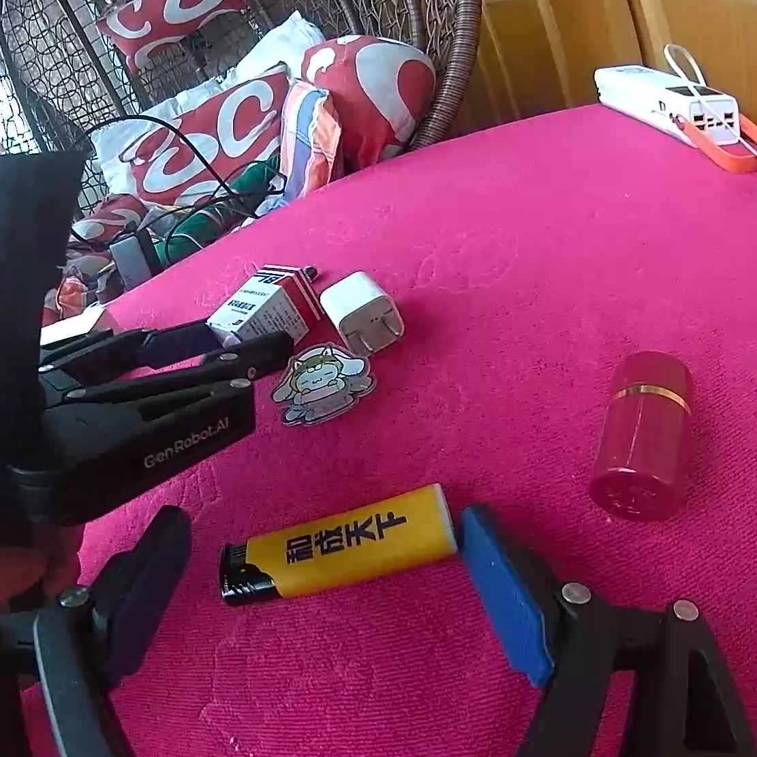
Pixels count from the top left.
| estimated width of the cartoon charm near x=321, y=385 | 39 mm. |
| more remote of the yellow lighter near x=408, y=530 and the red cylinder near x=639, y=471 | The yellow lighter. |
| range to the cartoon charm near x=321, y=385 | 165 mm. |
